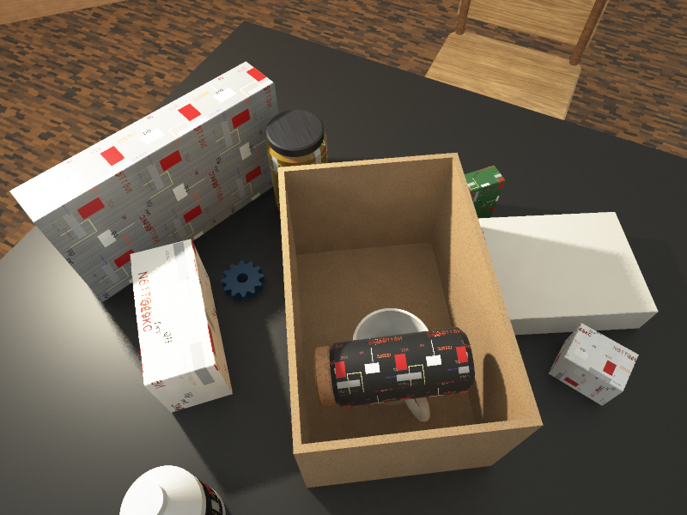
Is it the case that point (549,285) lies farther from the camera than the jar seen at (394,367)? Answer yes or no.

yes

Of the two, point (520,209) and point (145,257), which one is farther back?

Point (520,209) is deeper.

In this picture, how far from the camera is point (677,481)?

Around 21.3 in.

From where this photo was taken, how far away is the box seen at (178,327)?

I'd say 21.1 in.

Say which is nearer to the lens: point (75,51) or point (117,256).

It's point (117,256).

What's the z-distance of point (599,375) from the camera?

Close to 21.6 in.

